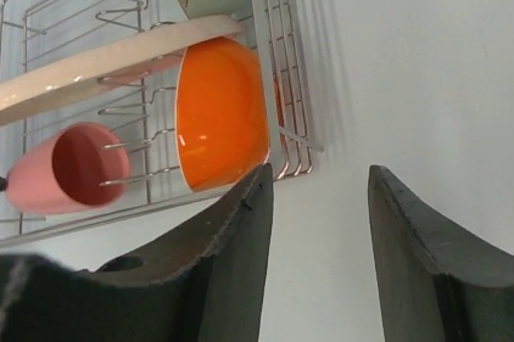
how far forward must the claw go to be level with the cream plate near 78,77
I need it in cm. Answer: 10.0 centimeters.
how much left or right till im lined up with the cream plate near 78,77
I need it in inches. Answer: 5.2 inches to the left.
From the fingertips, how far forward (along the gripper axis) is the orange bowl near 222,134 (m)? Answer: 0.097 meters.
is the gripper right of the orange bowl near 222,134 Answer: Yes.
